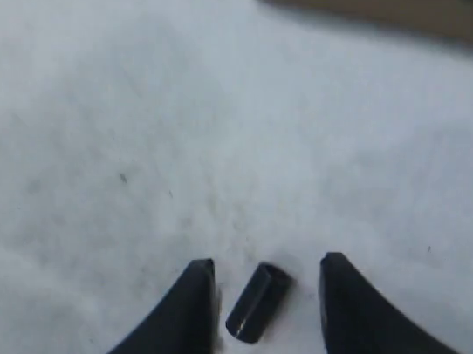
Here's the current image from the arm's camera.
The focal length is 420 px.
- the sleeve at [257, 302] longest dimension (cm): 4.0
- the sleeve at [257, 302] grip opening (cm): 1.9
